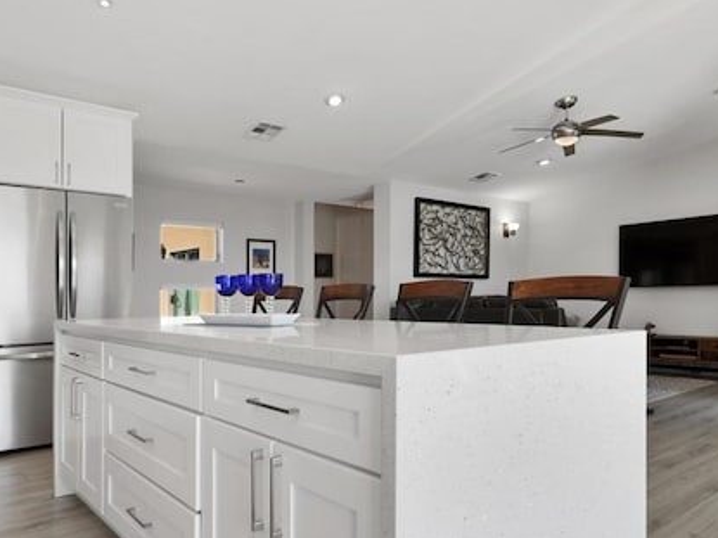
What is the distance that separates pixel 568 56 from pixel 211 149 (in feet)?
10.4

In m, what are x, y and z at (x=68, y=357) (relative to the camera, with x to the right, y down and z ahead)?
(-1.26, 0.38, 2.27)

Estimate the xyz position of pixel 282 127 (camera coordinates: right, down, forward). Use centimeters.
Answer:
(-70, -126, 497)

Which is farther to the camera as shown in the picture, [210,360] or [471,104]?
[471,104]

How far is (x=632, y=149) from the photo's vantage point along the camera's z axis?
7.16 m

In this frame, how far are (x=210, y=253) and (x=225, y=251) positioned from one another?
0.21 metres

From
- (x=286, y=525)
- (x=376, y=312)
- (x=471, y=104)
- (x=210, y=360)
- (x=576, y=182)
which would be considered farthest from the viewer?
(x=576, y=182)

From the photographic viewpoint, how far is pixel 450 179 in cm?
719

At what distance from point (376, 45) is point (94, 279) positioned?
256 centimetres

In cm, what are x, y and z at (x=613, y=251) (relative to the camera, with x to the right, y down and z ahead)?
(357, -22, 801)

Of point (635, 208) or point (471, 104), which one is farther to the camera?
point (635, 208)

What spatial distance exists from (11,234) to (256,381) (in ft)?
9.74

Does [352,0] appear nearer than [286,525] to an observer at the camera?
No

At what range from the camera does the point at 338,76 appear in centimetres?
433

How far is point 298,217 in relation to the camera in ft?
26.4

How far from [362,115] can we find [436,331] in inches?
157

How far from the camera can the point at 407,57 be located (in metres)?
4.22

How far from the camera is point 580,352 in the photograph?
45.5 inches

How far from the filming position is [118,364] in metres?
1.80

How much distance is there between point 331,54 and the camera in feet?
13.2

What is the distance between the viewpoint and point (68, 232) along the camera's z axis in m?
3.53

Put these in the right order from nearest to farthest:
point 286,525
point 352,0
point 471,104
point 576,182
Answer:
point 286,525 → point 352,0 → point 471,104 → point 576,182

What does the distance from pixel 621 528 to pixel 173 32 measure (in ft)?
11.5
